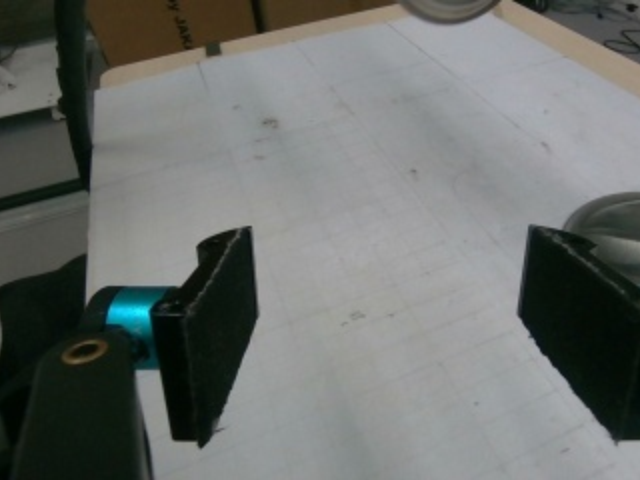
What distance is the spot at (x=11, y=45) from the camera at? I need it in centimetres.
227.2 centimetres
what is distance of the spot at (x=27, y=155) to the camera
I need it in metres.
1.713 metres
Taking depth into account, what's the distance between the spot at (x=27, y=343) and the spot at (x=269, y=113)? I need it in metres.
0.297 metres
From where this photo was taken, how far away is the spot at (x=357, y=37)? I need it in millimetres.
547 millimetres
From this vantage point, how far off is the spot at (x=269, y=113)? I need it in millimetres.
439 millimetres
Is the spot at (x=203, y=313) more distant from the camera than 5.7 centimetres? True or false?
true
